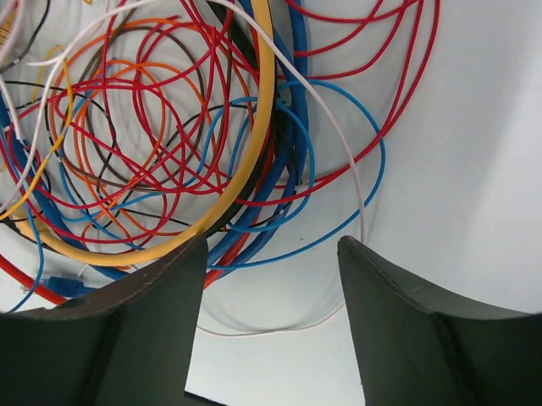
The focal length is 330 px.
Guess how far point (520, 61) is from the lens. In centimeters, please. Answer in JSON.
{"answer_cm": 14}
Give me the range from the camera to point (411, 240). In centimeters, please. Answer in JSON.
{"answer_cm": 17}
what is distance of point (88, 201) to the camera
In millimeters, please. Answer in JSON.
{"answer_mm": 204}
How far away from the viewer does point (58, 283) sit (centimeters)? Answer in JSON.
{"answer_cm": 22}
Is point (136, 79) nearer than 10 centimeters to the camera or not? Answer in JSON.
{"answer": false}
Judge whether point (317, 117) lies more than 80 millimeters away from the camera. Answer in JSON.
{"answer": true}
